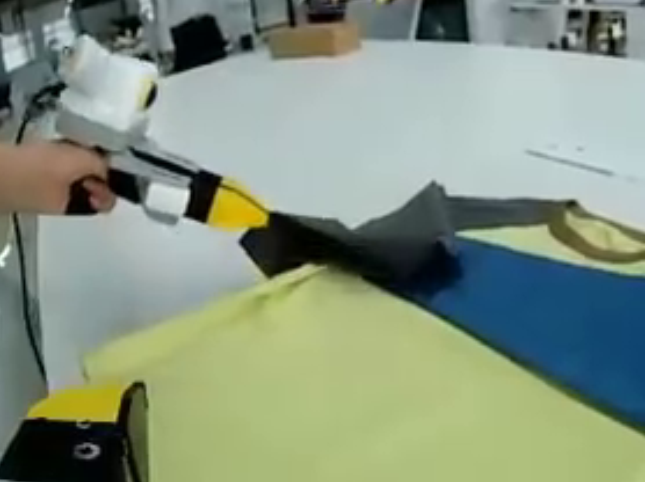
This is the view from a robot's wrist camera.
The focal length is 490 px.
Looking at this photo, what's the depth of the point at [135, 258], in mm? The depth is 510 mm.
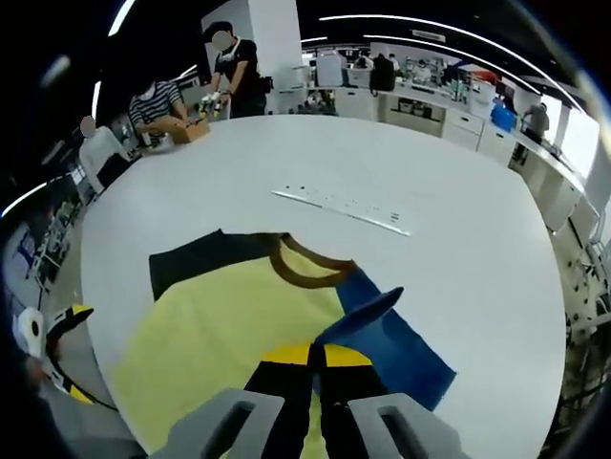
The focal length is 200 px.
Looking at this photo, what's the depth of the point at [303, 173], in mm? The depth is 456 mm.
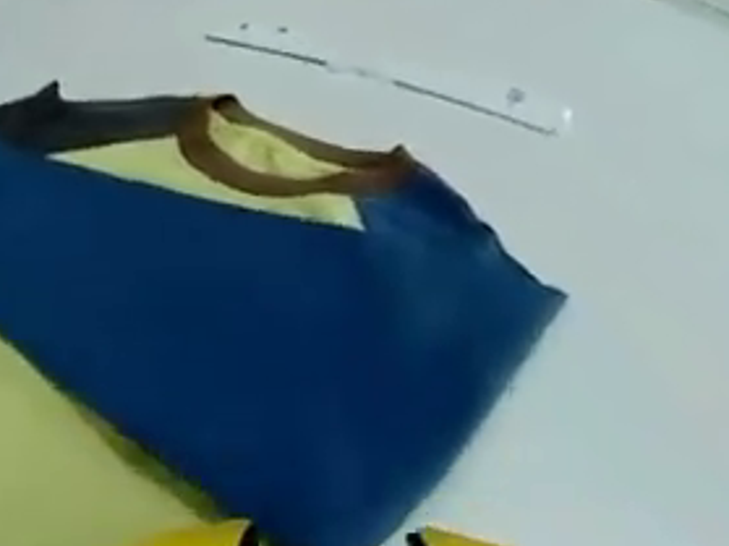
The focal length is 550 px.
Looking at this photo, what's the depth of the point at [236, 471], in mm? The depth is 159 mm.
